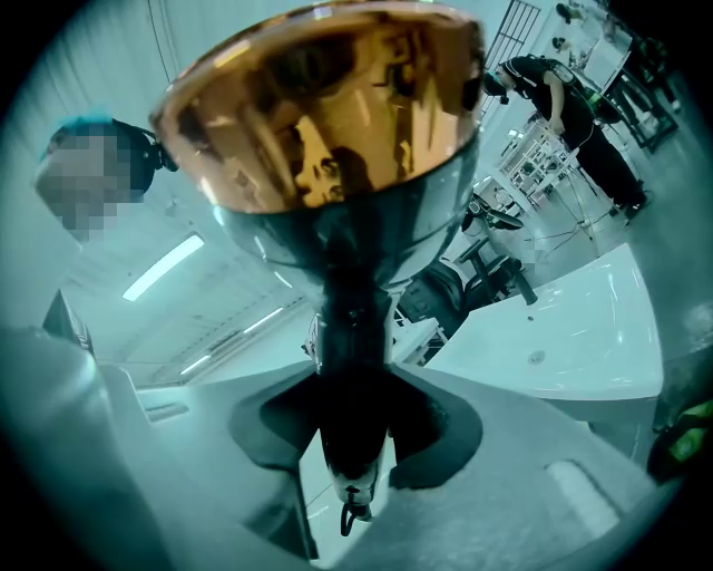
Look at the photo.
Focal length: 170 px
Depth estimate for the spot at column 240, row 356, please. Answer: Maybe 380.0 centimeters.
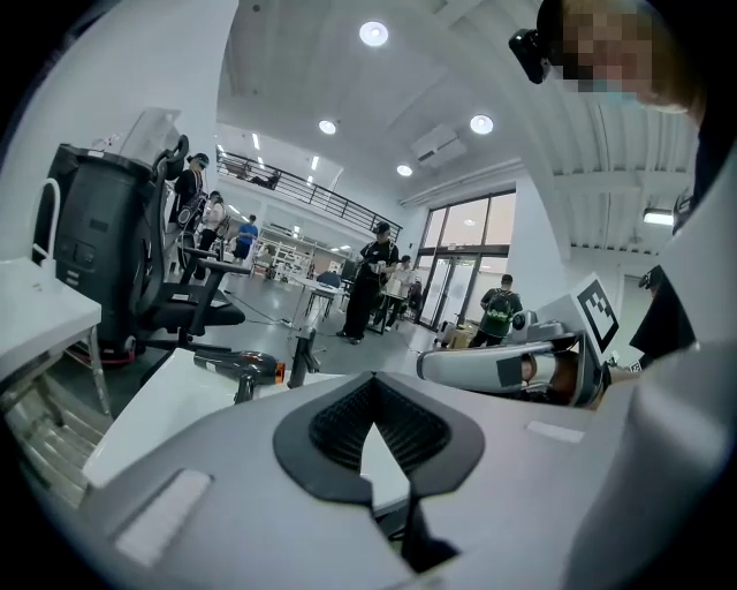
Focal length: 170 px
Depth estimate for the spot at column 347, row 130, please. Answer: Maybe 389.0 centimeters.
